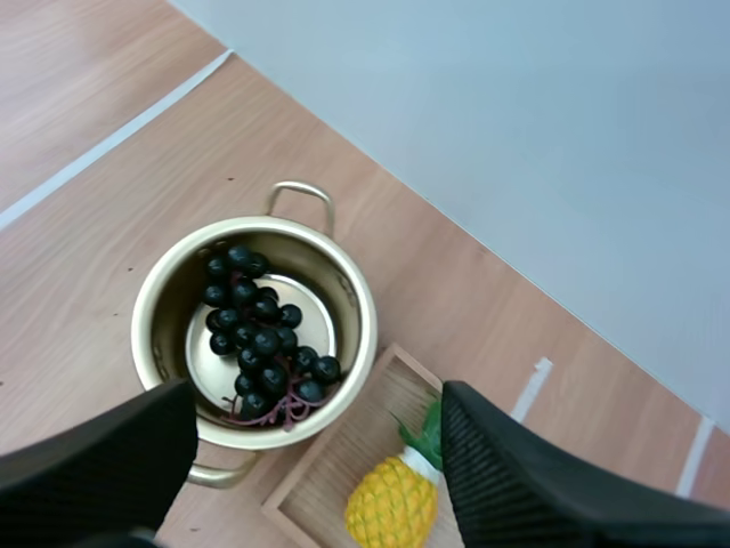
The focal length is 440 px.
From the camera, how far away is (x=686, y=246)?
1.014 feet

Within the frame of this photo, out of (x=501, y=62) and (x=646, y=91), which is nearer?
(x=646, y=91)

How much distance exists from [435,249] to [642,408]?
0.817ft

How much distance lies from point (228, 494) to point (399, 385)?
15.6cm

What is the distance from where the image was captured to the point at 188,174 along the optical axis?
414mm

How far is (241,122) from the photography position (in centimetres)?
44.5

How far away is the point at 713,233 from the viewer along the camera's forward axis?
11.40 inches

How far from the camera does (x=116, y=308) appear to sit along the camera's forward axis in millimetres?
359

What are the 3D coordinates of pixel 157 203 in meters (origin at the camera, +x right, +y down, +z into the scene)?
(-0.189, -0.067, 0.397)

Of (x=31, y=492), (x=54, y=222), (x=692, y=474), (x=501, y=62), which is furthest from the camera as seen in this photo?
(x=692, y=474)

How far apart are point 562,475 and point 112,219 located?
0.41 m

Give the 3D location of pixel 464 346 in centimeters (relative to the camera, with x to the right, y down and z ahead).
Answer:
(8.9, 6.2, 40.6)

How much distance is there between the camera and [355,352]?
1.038 feet

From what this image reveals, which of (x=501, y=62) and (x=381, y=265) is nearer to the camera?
(x=501, y=62)

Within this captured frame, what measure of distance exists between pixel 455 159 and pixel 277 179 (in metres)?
0.17

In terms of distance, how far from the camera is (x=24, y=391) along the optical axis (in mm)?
326

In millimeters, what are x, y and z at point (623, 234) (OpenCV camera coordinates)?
(195, -33, 334)

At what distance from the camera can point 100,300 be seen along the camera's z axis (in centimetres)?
35.9

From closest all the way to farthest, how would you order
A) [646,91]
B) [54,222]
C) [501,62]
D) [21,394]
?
[646,91], [501,62], [21,394], [54,222]

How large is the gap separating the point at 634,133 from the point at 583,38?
6.7cm

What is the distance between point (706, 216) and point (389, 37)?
0.25m

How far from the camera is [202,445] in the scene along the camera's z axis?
33.6 cm

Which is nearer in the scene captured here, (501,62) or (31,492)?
(31,492)
